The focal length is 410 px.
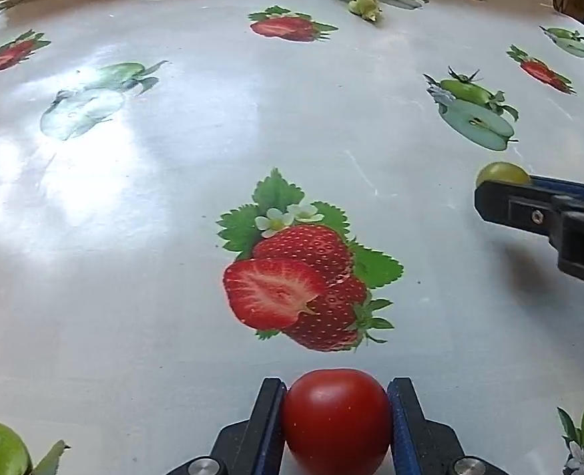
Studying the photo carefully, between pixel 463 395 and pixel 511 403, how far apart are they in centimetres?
2.2

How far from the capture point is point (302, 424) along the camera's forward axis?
0.330 feet

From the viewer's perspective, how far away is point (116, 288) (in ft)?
0.52

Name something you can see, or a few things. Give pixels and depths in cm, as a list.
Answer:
- green fruit (503, 175): 17.5 cm
- red tomato (336, 425): 9.8 cm

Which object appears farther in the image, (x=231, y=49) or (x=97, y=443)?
(x=231, y=49)

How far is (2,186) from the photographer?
0.634 ft

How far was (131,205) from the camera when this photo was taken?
187mm

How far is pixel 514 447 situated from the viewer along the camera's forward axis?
12.5 centimetres

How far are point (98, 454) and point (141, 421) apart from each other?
0.067ft

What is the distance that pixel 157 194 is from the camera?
0.630ft

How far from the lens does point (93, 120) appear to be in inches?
9.04

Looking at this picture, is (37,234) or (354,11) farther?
(354,11)

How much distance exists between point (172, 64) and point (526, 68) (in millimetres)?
337

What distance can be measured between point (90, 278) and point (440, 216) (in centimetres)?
16.7

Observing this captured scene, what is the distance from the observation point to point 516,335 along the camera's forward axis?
157 millimetres

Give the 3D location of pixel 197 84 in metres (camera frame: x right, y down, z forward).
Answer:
(-0.064, -0.102, 0.257)

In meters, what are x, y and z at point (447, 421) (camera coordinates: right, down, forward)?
(0.056, 0.067, 0.132)

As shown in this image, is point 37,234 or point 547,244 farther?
point 547,244
